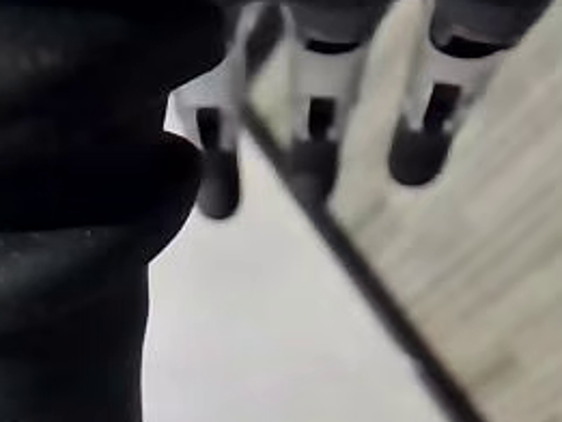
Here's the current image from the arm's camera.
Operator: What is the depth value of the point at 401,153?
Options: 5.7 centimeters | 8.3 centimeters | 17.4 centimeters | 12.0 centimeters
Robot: 17.4 centimeters
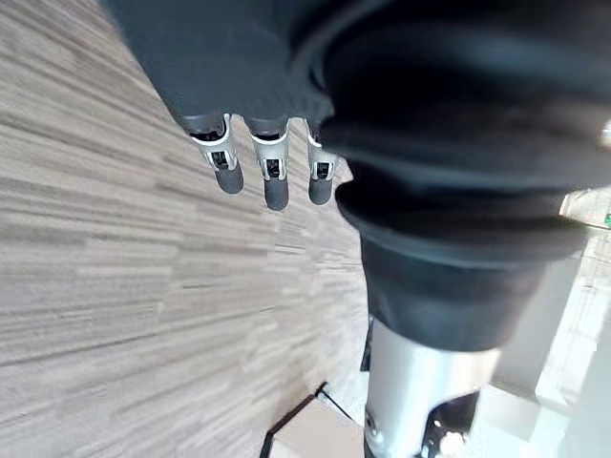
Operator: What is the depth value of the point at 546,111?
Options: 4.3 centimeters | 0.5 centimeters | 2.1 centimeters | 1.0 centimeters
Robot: 4.3 centimeters
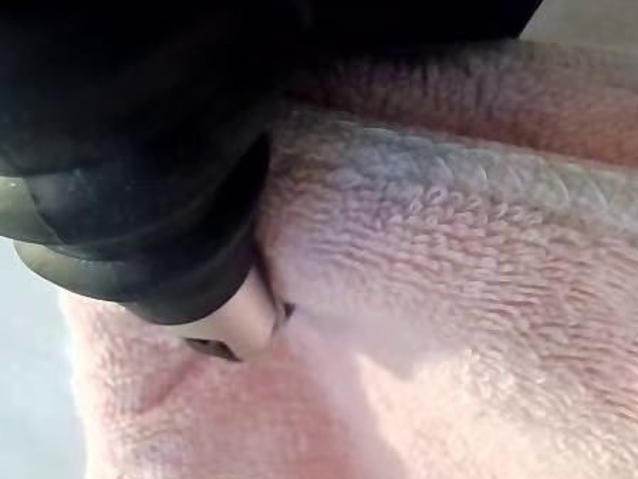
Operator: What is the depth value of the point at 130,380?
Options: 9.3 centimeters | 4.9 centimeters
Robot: 9.3 centimeters
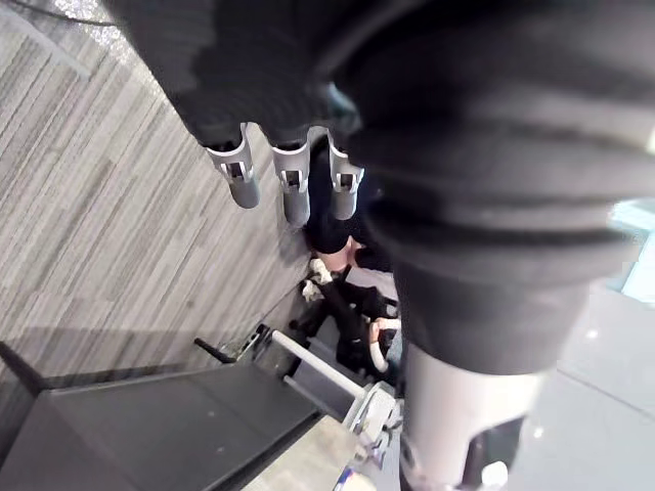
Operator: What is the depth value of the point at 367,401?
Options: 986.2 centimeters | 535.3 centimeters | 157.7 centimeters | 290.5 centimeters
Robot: 157.7 centimeters
